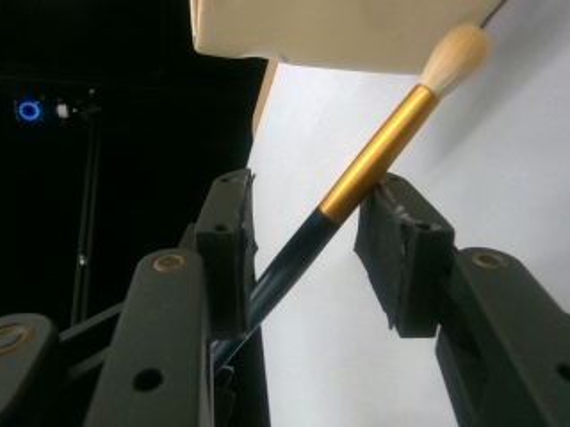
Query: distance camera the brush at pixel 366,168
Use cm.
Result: Maybe 10.7 centimeters.
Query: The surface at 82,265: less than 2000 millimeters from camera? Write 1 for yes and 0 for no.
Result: 1
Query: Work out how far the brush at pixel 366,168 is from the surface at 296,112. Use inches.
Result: About 11.3 inches, straight-line.
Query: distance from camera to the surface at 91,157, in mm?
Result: Around 1267 millimeters.
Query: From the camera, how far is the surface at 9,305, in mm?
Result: I'd estimate 1099 millimeters.
